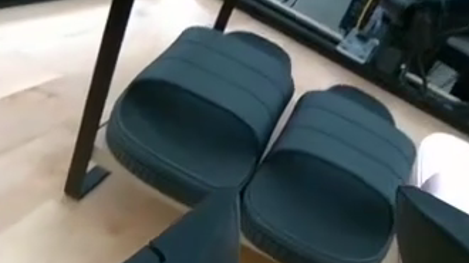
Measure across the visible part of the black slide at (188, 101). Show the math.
True size ≈ 9.1 cm
Edges: (140, 74), (267, 145)
Apparent size = √((267 - 140)² + (145 - 74)²) = 145 px
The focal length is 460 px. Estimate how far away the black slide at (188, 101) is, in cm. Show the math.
Depth = focal length · true size / apparent size = 460 · 9.1 / 145 = 28.9 cm
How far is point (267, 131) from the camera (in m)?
0.293
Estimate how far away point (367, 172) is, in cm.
27.2
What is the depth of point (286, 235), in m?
0.241
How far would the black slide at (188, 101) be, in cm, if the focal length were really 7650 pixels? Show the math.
Depth = focal length · true size / apparent size = 7650 · 9.1 / 145 = 480.1 cm
